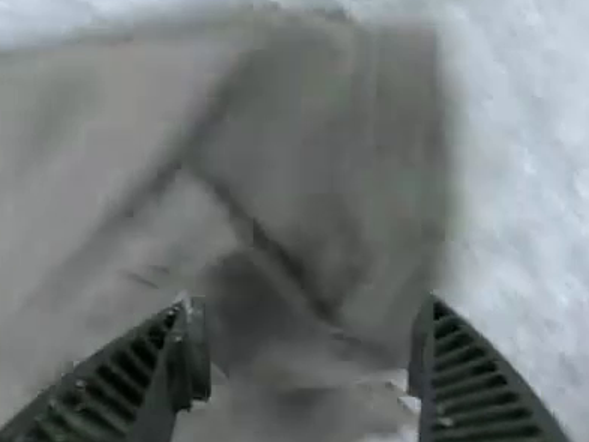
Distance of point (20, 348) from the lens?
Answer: ~19.6 cm
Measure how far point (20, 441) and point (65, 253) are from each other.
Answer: ~11.6 cm
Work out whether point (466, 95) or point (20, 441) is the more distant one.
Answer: point (466, 95)
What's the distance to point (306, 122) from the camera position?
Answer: ~21.2 cm
